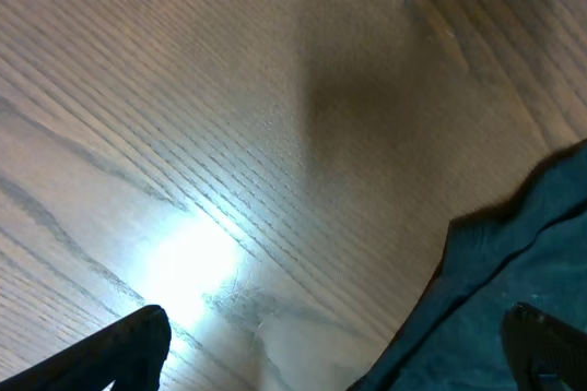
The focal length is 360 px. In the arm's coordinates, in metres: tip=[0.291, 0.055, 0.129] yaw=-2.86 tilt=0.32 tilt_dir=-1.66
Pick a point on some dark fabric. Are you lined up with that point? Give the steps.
Dark fabric: at (583, 257)
Going straight down, the gripper lands at: (310, 214)
Gap right in the picture ~ 0.198 m
Gap up in the picture ~ -0.034 m
Picture right, in the arm's axes = (cos(yaw), sin(yaw)) = (cos(-2.86), sin(-2.86)) = (-0.961, -0.278)
Picture up, in the arm's axes = (-sin(yaw), cos(yaw)) = (0.278, -0.961)
Move = gap right * picture right + gap up * picture up = 0.198 * (-0.961, -0.278) + (-0.034) * (0.278, -0.961) = (-0.200, -0.022) m
New position = tip + move = (0.291, 0.055) + (-0.200, -0.022) = (0.091, 0.033) m
Distance to move = sqrt((-0.200)**2 + (-0.022)**2) = 0.201 m
Lined up (within 0.02 m)? 0.201 >= 0.02, so no
